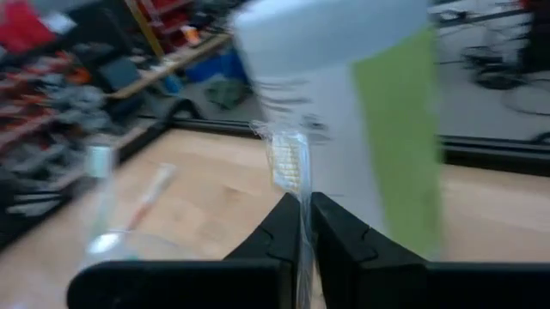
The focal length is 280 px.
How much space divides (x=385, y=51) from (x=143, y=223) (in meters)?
0.40

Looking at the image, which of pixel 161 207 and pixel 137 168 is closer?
pixel 161 207

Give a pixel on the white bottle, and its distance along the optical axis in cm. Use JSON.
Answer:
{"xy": [339, 95], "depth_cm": 13.4}

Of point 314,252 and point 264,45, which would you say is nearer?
point 314,252

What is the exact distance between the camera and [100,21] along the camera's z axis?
3596 mm

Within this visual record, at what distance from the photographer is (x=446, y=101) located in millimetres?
1832

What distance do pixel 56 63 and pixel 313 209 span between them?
224.4cm

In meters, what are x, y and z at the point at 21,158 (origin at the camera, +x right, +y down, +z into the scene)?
(-1.573, 0.017, 1.702)

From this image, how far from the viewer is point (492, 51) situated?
2068 mm

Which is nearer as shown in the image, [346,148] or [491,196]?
[346,148]

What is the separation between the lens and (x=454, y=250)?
22.1 centimetres

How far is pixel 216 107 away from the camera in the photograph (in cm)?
317.8

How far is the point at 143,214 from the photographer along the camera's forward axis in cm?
43.1

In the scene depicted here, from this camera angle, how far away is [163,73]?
2.12m

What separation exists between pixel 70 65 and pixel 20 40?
0.25 meters

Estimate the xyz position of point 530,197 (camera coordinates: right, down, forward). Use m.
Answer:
(0.215, 0.036, 0.233)

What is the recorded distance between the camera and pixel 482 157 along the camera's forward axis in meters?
0.28

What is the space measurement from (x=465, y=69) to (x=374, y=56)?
2437 mm
